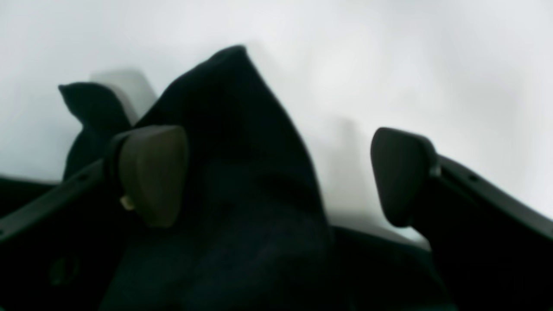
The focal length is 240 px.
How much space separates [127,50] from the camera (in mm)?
158

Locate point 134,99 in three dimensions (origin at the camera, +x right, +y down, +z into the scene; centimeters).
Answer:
(-9.6, -3.8, 15.8)

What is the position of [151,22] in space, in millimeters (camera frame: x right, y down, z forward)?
(-83, -88, 156)

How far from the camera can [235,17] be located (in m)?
0.15

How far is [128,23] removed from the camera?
0.16m

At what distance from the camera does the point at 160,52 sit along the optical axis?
0.16 metres

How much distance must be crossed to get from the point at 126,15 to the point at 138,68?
0.04 metres

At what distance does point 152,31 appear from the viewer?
156 mm

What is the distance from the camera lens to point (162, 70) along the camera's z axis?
0.16 metres

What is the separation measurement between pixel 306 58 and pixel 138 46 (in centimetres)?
11.3

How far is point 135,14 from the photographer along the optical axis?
0.16 meters

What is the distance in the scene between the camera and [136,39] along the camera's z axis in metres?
0.16

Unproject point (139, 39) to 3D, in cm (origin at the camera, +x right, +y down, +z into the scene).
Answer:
(-9.1, -7.8, 15.7)

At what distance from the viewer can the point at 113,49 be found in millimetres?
159
